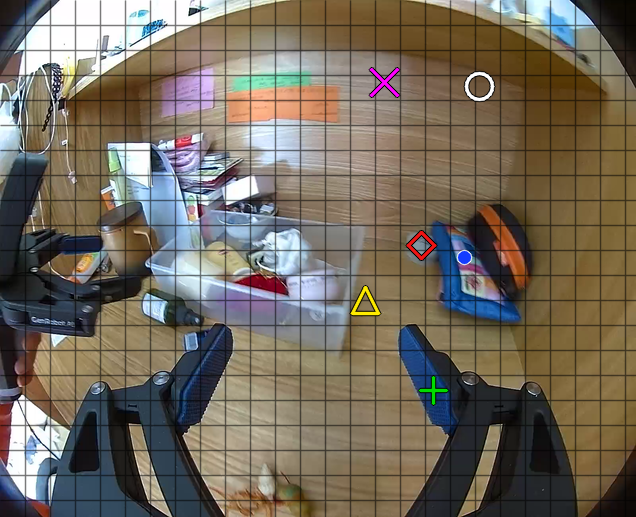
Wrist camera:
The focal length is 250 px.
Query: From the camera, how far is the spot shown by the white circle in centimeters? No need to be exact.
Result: 25 centimeters
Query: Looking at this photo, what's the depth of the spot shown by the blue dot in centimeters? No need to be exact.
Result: 30 centimeters
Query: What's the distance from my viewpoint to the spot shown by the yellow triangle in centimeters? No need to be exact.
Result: 33 centimeters
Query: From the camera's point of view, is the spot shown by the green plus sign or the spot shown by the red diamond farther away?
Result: the spot shown by the red diamond
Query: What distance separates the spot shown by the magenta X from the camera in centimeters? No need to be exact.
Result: 30 centimeters
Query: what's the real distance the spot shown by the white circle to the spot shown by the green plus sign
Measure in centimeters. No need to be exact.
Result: 44 centimeters
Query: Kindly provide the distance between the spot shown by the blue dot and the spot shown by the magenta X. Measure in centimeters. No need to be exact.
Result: 29 centimeters
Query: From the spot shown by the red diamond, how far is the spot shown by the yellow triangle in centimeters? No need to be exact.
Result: 16 centimeters
